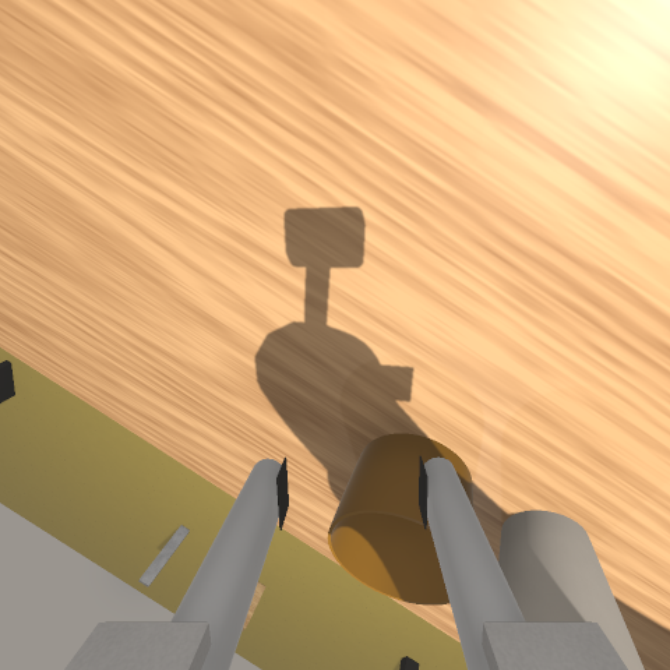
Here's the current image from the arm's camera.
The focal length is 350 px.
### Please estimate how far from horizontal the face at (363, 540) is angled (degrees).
88 degrees

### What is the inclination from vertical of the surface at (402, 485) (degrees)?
1 degree

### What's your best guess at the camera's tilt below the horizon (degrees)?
55 degrees

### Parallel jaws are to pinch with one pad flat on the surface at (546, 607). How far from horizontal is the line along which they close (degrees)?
7 degrees

